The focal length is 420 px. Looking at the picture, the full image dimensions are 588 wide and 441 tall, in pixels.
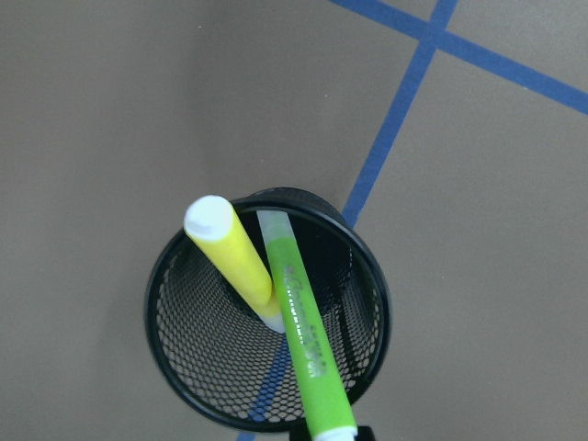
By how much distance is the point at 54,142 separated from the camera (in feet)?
0.800

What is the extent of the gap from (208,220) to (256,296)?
58 millimetres

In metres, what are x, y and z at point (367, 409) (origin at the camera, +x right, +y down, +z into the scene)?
(0.045, 0.117, 0.261)

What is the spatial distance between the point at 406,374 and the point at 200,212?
0.186m

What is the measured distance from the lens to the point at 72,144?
244mm

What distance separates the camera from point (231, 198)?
245 millimetres

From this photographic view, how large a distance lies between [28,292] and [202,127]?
148 mm

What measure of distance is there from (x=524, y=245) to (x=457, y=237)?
0.126 feet

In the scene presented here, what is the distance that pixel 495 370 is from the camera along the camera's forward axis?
254mm

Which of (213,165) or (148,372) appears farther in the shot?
(148,372)

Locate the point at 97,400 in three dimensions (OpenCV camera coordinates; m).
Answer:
(-0.124, 0.115, 0.268)

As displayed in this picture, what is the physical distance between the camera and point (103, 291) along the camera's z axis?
257mm

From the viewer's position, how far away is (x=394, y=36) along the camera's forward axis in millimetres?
229

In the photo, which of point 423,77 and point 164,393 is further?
point 164,393

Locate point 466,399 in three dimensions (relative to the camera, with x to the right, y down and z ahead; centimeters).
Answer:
(10.5, 11.0, 25.8)

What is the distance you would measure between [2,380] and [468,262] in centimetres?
29.8

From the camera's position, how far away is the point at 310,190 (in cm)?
24.3

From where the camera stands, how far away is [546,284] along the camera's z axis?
24.5 cm

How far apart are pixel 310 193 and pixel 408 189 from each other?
0.183 ft

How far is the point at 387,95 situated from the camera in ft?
0.765
